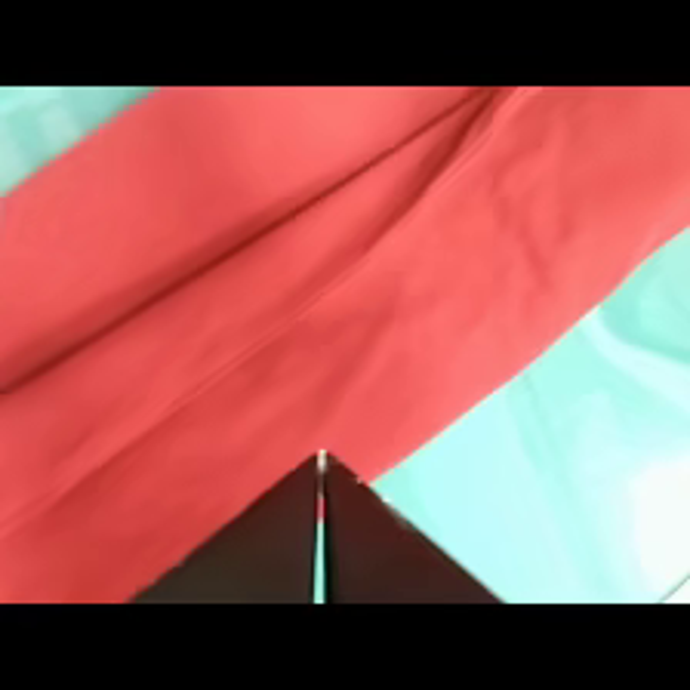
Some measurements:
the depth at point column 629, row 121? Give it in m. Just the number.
0.319
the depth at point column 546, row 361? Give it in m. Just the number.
0.327
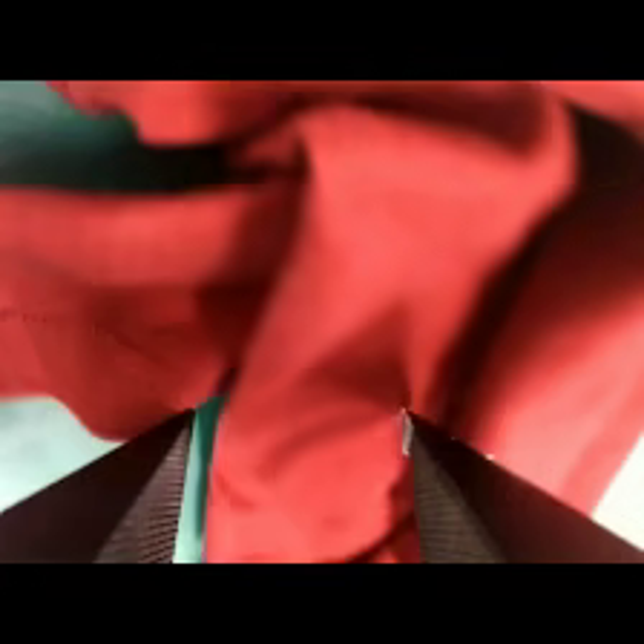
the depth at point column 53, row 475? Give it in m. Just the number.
0.169
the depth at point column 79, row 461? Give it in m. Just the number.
0.172
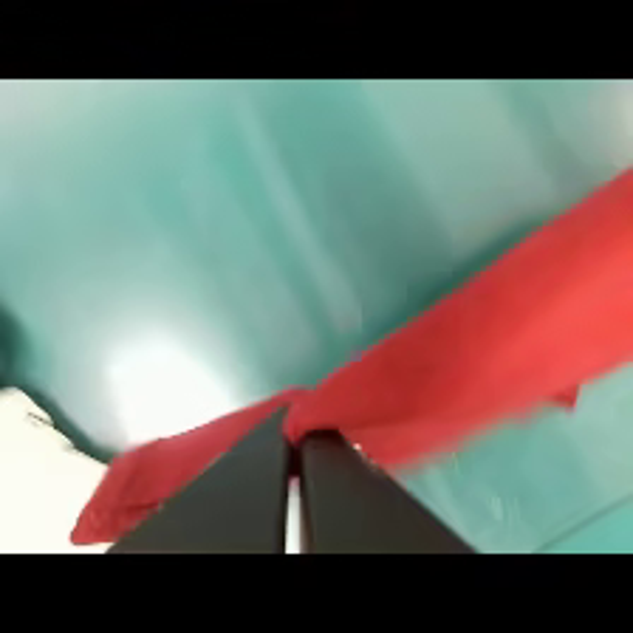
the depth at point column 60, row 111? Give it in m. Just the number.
0.563
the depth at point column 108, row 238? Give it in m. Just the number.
0.549
